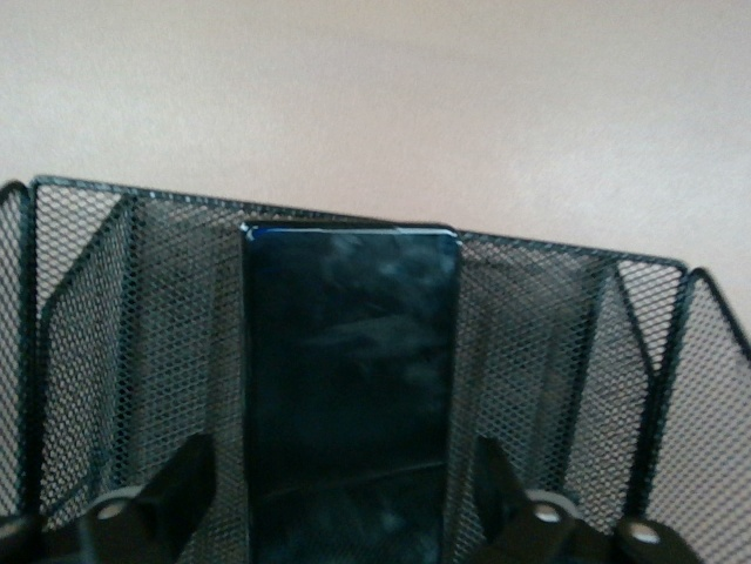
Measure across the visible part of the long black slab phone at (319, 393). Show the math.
Real size ≈ 6.1 cm
Endpoints: (247, 393), (451, 393)
Size in the image = 451 − 247 = 204 px
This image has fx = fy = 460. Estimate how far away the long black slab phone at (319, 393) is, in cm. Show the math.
Distance = focal length × real size ÷ size in the image = 460 × 6.1 ÷ 204 = 13.8 cm
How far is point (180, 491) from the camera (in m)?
0.12
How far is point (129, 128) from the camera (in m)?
0.22
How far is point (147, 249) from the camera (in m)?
0.22
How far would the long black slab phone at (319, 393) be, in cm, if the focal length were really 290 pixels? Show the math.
Distance = focal length × real size ÷ size in the image = 290 × 6.1 ÷ 204 = 8.7 cm
